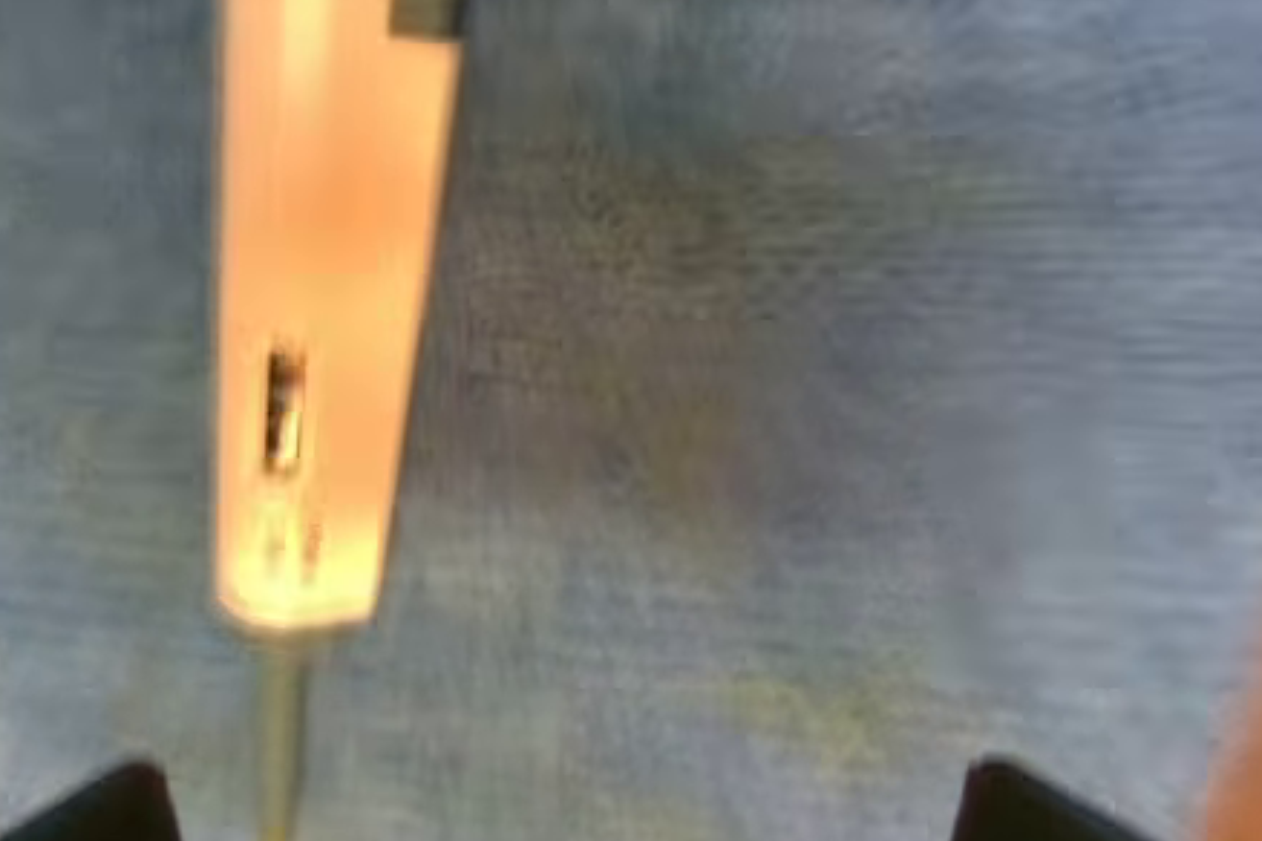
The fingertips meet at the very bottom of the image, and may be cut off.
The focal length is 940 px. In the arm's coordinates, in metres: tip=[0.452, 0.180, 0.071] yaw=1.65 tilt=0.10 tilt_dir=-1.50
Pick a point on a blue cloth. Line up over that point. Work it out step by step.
Blue cloth: at (851, 416)
Spot straight below the gripper: (616, 469)
Gap right in the picture ≈ 0.039 m
Gap up in the picture ≈ 0.013 m
Picture right, in the arm's axes = (cos(yaw), sin(yaw)) = (cos(1.65), sin(1.65)) = (-0.079, 0.997)
Picture up, in the arm's axes = (-sin(yaw), cos(yaw)) = (-0.997, -0.079)
Move = gap right × picture right + gap up × picture up = 0.039 × (-0.079, 0.997) + 0.013 × (-0.997, -0.079) = (-0.016, 0.038) m
Goal = tip + move = (0.452, 0.180) + (-0.016, 0.038) = (0.436, 0.218) m
Distance to move = √((-0.016)² + 0.038²) = 0.041 m
Lined up before moving (within 0.02 m)? 0.041 ≥ 0.02, so no
